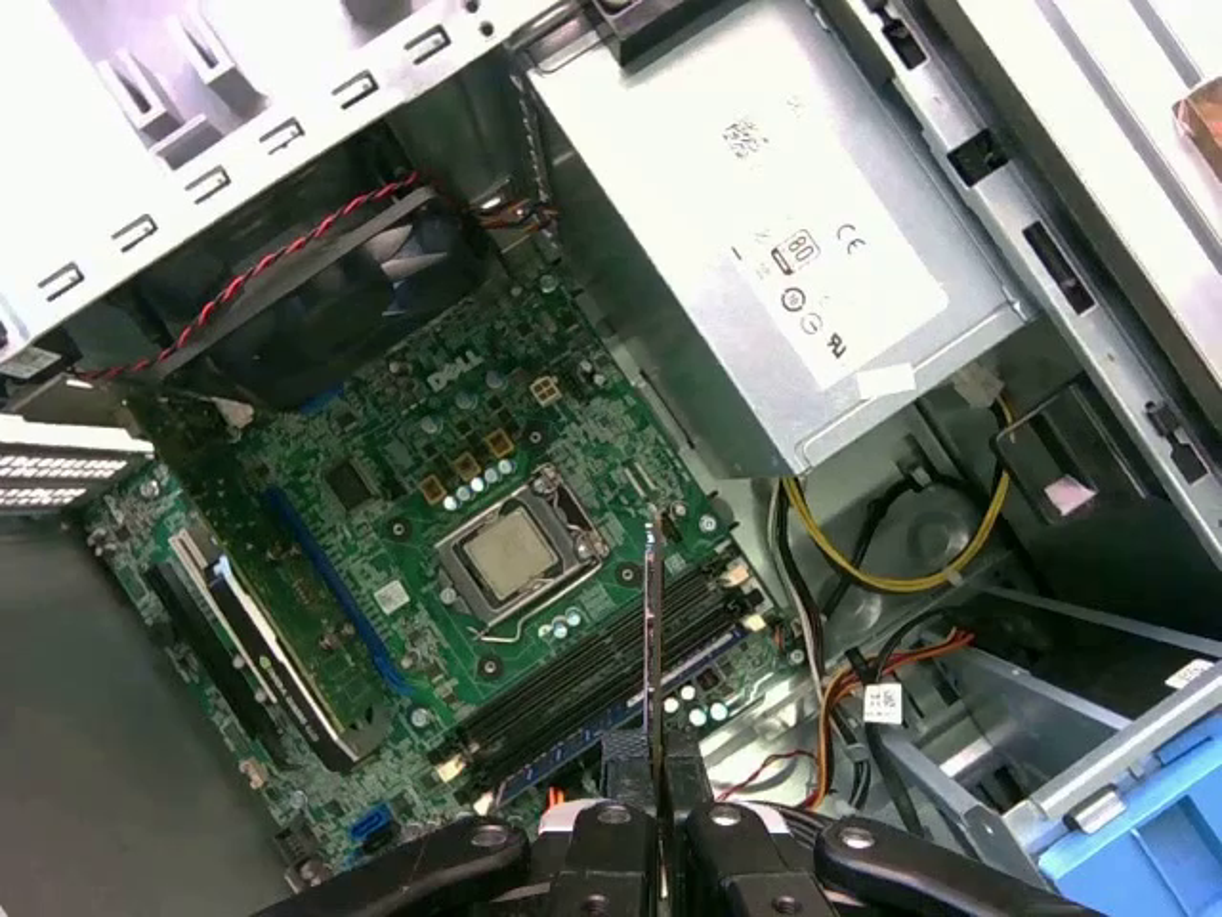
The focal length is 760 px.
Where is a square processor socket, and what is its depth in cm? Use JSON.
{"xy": [531, 545], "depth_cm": 33.8}
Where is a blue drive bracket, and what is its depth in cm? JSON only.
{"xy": [1152, 860], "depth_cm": 18.8}
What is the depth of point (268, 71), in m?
0.351
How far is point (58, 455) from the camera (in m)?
0.286
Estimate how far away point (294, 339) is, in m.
0.243
